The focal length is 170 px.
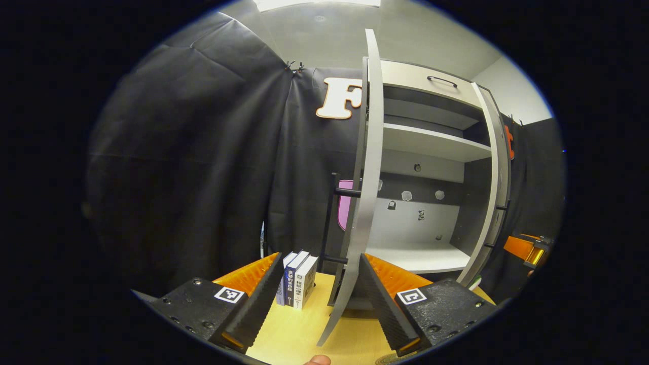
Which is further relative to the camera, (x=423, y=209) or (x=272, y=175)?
(x=272, y=175)

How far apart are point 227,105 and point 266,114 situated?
0.27 metres

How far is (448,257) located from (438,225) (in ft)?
0.63

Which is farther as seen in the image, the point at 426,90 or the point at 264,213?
the point at 264,213

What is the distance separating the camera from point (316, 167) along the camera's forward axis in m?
0.84

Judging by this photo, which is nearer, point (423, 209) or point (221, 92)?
point (221, 92)

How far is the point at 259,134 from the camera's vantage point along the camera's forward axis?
64.7 cm

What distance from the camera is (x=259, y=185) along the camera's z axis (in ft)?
2.29

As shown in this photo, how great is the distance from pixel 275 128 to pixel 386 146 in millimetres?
549

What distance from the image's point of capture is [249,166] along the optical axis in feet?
2.01

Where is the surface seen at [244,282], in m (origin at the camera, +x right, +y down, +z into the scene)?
(-0.056, 0.076, 0.083)

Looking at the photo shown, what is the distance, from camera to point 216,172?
1.479ft

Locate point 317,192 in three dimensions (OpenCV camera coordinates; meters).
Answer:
(-0.037, 0.043, 0.842)

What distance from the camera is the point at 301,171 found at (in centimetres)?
84.2

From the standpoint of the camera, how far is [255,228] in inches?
26.94

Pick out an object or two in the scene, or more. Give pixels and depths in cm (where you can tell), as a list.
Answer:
- cabinet (421, 152): 57.3 cm
- coaster (388, 359)
- drawer handle (442, 80)

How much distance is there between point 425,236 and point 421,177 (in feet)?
0.98

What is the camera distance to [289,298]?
456mm
